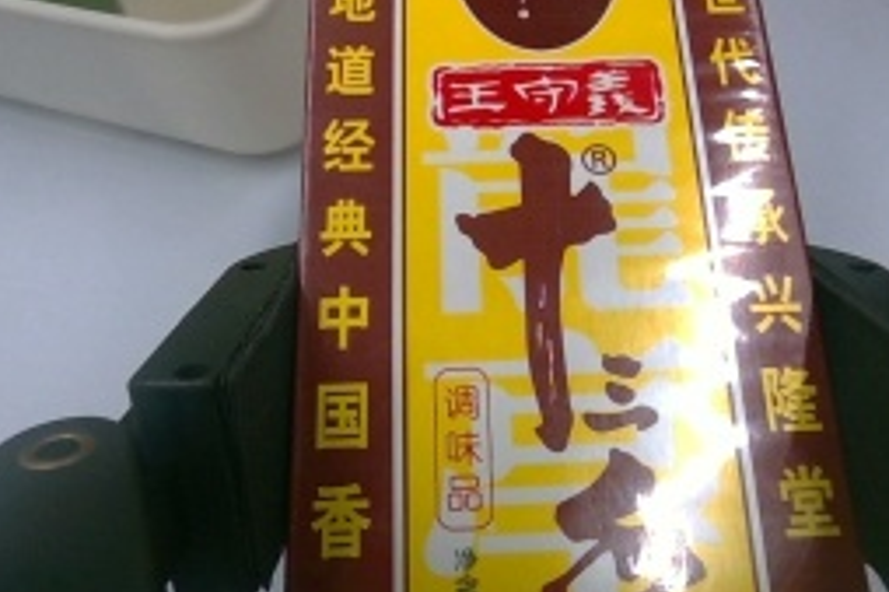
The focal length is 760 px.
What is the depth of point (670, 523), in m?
0.07
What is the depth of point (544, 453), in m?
0.07
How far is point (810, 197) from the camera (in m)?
0.19
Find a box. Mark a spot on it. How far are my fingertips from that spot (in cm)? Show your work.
Where the fingertips would meet: at (533, 307), depth ≈ 10.8 cm
Box: at (575, 558), depth ≈ 7.0 cm
Forward = object depth - fingertip depth = 7.0 - 10.8 = -3.8 cm
Right of the fingertips ≈ 0.2 cm
Down from the fingertips ≈ 2.5 cm
Total distance = √(forward² + right² + down²) = √((-3.8)² + 0.2² + 2.5²) = 4.6 cm
